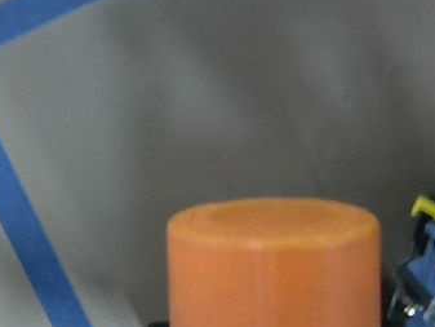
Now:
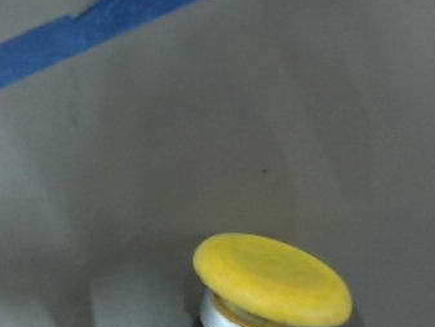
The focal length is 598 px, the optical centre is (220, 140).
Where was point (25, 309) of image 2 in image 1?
[275, 185]
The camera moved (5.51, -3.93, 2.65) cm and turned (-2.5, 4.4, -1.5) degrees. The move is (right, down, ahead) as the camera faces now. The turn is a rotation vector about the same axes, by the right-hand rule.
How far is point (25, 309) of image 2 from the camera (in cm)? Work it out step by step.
In image 1: (275, 185)
Lens distortion: small
Without the rotation = (275, 185) rotated by (2.5, -4.4, 1.5) degrees = (228, 160)
Parallax in x = 228 - 25 = 203 px
Pixels from centre = 228 - 220 = 8 px
Depth = (focal length * move right - pixels from centre * move ahead) / parallax = (598 * 5.51 - 8 * 2.65) / 203 = (3294.98 - 21.2) / 203 = 3273.78 / 203 = 16.1 cm
